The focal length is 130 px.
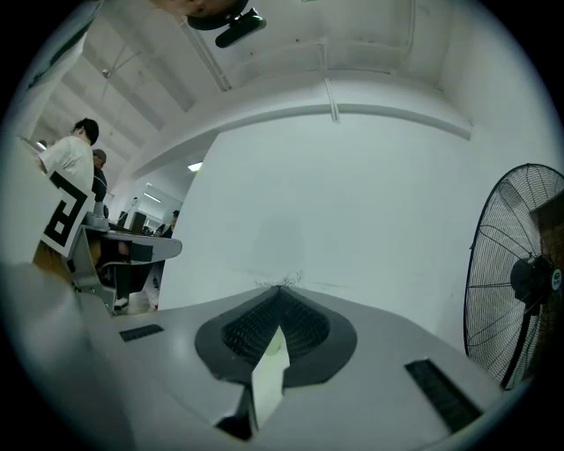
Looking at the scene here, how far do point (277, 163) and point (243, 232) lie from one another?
1.429 feet

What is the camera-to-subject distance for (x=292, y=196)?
0.625 m

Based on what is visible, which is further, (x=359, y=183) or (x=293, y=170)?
(x=293, y=170)

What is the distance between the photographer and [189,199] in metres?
0.857

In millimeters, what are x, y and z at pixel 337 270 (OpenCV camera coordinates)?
(209, 186, 462)

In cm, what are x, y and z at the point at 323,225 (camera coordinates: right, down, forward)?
(17.6, 1.5, 53.6)

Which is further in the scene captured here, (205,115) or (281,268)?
(205,115)

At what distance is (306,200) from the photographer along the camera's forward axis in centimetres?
59.9

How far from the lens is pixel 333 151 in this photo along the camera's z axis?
26.04 inches

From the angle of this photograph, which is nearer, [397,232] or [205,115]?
[397,232]

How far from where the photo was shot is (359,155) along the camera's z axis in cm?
60.8

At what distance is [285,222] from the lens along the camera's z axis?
586 millimetres

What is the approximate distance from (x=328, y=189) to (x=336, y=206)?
0.093 m

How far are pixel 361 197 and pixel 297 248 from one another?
14.24 inches

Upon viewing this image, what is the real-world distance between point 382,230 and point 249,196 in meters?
0.643

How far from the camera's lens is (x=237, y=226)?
64.9cm

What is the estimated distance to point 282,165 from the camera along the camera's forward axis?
0.716 meters

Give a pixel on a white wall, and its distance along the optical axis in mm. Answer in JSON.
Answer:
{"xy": [352, 203], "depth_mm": 533}
